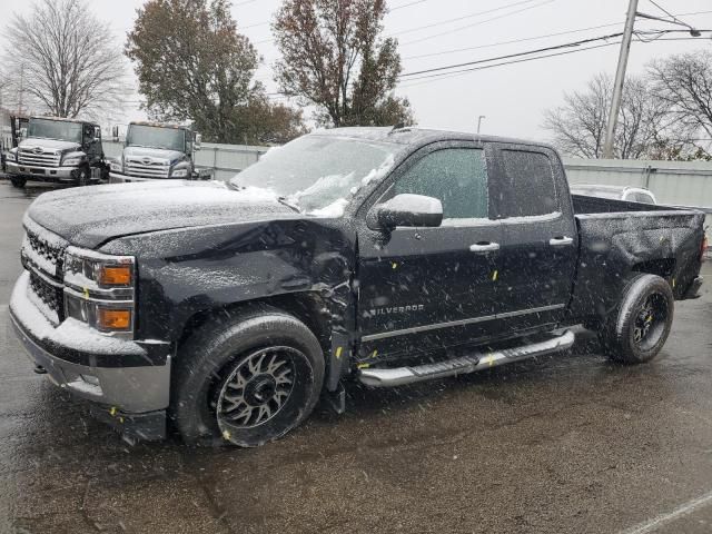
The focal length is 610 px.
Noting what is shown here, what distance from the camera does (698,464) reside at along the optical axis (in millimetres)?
3510

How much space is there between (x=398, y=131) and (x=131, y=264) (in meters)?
2.07

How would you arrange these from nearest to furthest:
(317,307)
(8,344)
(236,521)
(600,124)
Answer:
1. (236,521)
2. (317,307)
3. (8,344)
4. (600,124)

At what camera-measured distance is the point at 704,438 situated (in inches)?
152

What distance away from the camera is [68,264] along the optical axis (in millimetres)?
2912

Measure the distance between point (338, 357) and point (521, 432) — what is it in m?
1.28

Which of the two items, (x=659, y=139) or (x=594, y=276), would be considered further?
(x=659, y=139)

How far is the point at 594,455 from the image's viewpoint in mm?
3547

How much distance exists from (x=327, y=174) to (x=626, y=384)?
2.96 m

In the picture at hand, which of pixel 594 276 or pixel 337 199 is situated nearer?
pixel 337 199

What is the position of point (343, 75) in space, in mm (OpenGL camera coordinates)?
(-609, 9138, -29031)

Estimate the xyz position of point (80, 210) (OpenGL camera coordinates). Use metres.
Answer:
(-1.46, 0.30, -3.24)

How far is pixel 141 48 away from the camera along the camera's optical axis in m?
34.7

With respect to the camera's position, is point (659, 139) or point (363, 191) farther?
point (659, 139)

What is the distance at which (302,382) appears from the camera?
342cm

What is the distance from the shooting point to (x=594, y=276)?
189 inches

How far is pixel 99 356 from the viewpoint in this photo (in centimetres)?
278

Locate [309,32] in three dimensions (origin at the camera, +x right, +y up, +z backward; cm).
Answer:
(-220, 1115, -2902)

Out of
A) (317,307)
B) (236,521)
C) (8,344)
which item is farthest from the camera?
(8,344)

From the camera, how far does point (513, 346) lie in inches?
180

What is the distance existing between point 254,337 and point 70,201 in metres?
1.39

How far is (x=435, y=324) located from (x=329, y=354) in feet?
2.51

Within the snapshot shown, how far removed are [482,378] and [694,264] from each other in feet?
8.20
